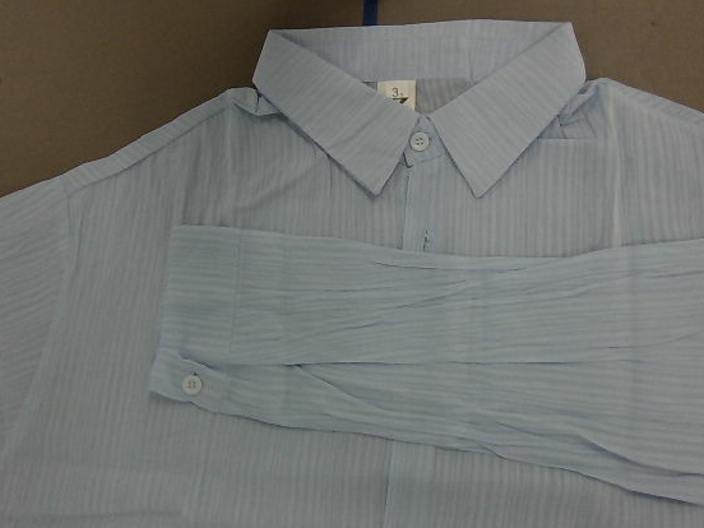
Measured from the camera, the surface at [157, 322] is 39.3 centimetres away.
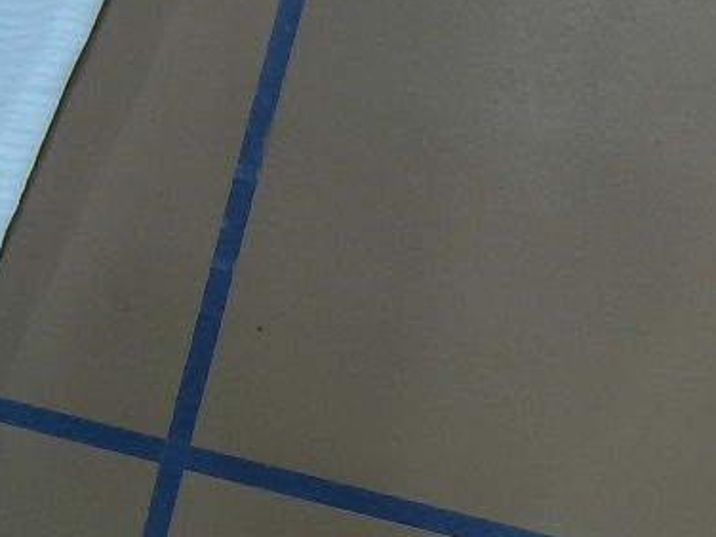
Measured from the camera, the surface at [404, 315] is 34.9 centimetres away.
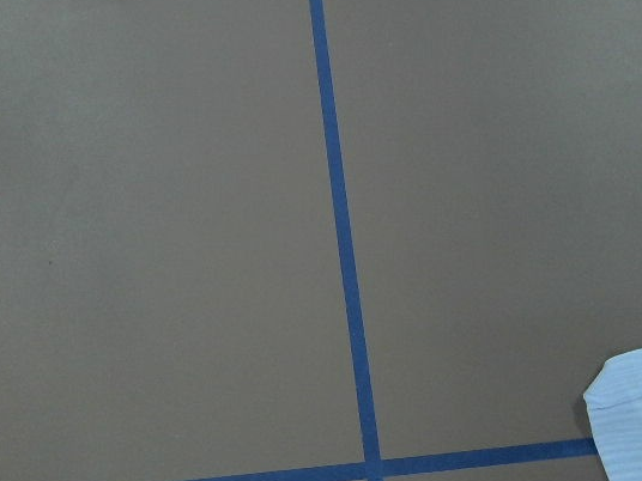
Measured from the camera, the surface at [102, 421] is 36.4 centimetres away.
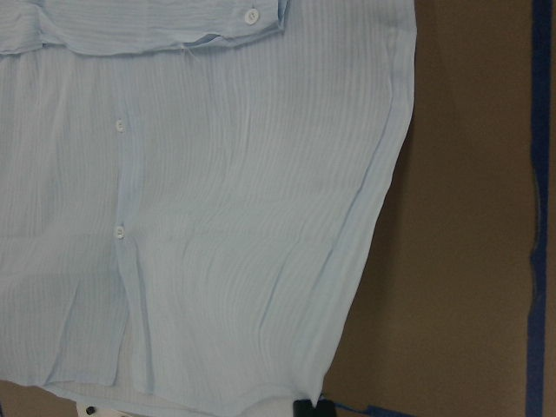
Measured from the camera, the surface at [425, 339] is 30.3 centimetres away.
